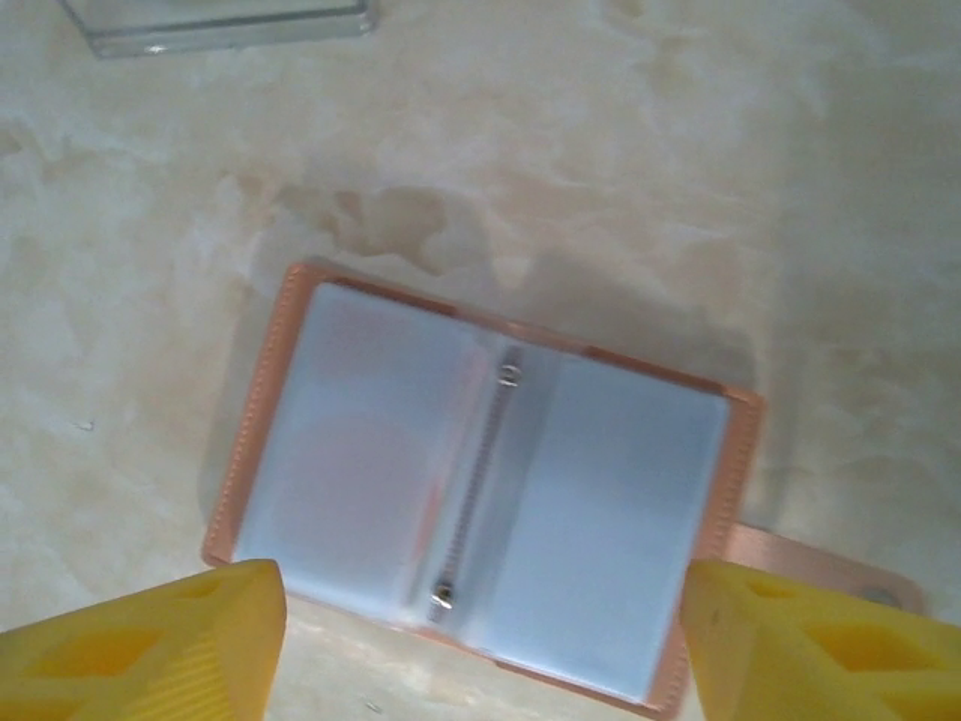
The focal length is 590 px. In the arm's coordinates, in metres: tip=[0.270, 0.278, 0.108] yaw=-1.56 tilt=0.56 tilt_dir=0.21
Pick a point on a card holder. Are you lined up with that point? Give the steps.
Card holder: at (481, 479)
Where the gripper would land: (517, 509)
Gap right in the image ≈ -0.011 m
Gap up in the image ≈ 0.009 m
Image right, in the arm's axes = (cos(yaw), sin(yaw)) = (cos(-1.56), sin(-1.56)) = (0.011, -1.000)
Image up, in the arm's axes = (-sin(yaw), cos(yaw)) = (1.000, 0.011)
Move = gap right × image right + gap up × image up = -0.011 × (0.011, -1.000) + 0.009 × (1.000, 0.011) = (0.009, 0.011) m
Goal = tip + move = (0.270, 0.278) + (0.009, 0.011) = (0.279, 0.289) m
Distance to move = √(0.009² + 0.011²) = 0.014 m
Lined up (within 0.02 m)? 0.014 < 0.02, so yes
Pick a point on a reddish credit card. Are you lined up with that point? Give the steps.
Reddish credit card: at (353, 466)
Where the gripper would land: (517, 509)
Gap right in the image ≈ -0.051 m
Gap up in the image ≈ 0.014 m
Image right, in the arm's axes = (cos(yaw), sin(yaw)) = (cos(-1.56), sin(-1.56)) = (0.011, -1.000)
Image up, in the arm's axes = (-sin(yaw), cos(yaw)) = (1.000, 0.011)
Move = gap right × image right + gap up × image up = -0.051 × (0.011, -1.000) + 0.014 × (1.000, 0.011) = (0.013, 0.051) m
Goal = tip + move = (0.270, 0.278) + (0.013, 0.051) = (0.283, 0.329) m
Distance to move = √(0.013² + 0.051²) = 0.053 m
Lined up (within 0.02 m)? 0.053 ≥ 0.02, so no
